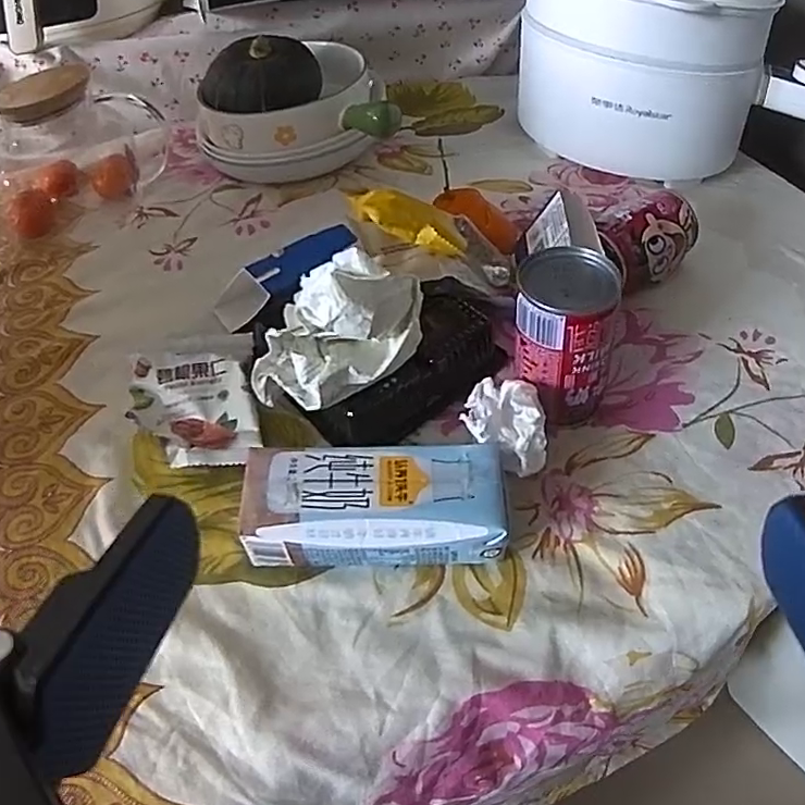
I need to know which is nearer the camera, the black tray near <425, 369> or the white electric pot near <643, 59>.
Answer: The nearer one is the black tray.
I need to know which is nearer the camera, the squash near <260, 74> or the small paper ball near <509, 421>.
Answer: The nearer one is the small paper ball.
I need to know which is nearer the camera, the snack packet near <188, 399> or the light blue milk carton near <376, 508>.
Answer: The nearer one is the light blue milk carton.
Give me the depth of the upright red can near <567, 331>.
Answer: Looks like 30.7cm.
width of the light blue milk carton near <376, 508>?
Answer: Looks like 5.3cm.
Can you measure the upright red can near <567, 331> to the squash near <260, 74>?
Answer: The distance is about 34.2cm.
